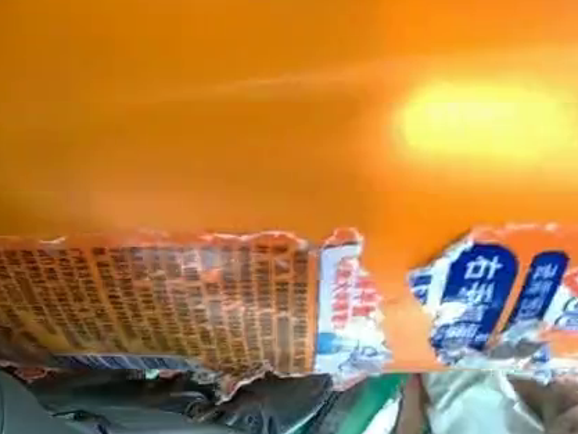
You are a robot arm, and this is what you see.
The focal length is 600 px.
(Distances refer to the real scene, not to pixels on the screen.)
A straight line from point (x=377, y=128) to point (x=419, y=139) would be 0.2 inches long.
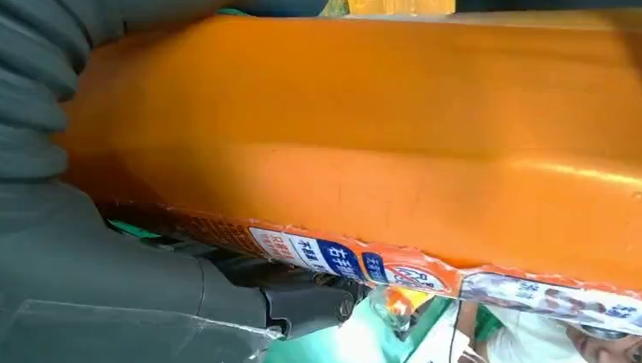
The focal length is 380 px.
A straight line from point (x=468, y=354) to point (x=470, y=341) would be 1.4 inches long.
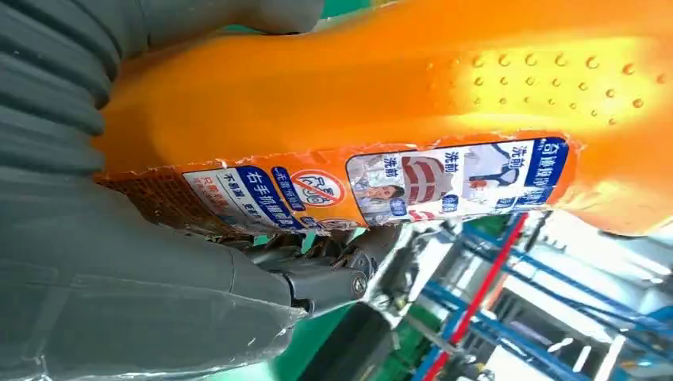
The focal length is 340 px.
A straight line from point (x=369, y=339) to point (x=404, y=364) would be 68.3 inches long.
